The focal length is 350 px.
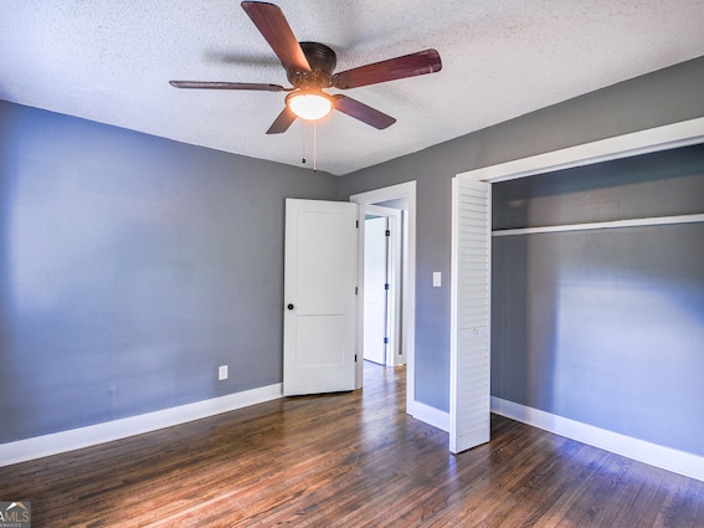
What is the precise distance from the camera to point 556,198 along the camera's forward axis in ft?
9.94

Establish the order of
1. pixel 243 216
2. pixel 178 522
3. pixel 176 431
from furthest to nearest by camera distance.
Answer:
1. pixel 243 216
2. pixel 176 431
3. pixel 178 522

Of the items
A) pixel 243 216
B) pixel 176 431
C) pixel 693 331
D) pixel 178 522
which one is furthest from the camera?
pixel 243 216

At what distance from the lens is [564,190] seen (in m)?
2.99

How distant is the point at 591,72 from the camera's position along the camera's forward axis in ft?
6.55

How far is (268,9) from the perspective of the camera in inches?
46.2

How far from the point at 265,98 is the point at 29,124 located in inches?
66.2

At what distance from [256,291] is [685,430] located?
348 centimetres

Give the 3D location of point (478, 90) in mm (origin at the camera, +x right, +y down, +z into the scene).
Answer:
(782, -1076, 2189)

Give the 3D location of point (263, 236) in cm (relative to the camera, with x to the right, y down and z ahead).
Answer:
(-90, -28, 360)

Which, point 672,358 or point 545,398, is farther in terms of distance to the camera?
point 545,398

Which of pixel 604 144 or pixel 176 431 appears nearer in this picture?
pixel 604 144

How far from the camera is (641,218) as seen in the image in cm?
258

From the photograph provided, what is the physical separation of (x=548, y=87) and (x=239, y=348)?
323 centimetres

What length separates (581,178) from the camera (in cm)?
288

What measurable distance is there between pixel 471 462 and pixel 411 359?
3.30 ft

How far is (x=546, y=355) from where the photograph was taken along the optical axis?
3055 millimetres

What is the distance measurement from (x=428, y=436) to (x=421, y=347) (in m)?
0.73

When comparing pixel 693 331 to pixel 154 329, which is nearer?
pixel 693 331

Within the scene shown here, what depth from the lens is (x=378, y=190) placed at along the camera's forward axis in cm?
371

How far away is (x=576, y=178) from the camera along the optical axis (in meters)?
2.91

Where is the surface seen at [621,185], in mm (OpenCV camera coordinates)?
(2037, -593, 2687)

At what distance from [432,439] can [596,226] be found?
6.92 ft
